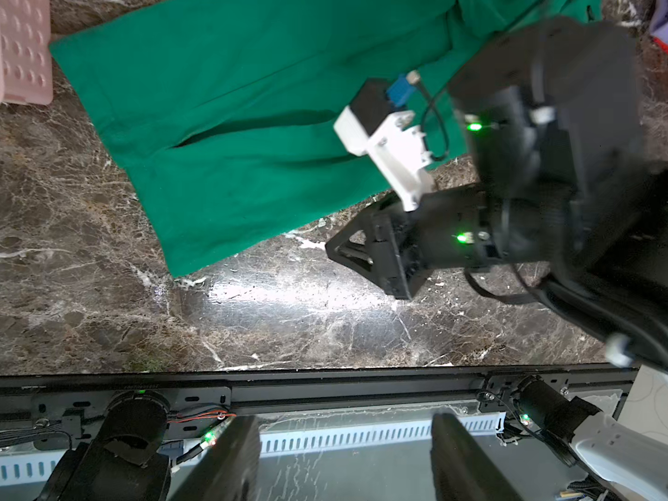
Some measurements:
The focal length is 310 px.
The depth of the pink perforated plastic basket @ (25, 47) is 0.24 m.
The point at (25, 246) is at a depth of 0.31 m.
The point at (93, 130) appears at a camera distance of 0.30 m.
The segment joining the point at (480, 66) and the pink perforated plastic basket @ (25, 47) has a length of 0.32 m.
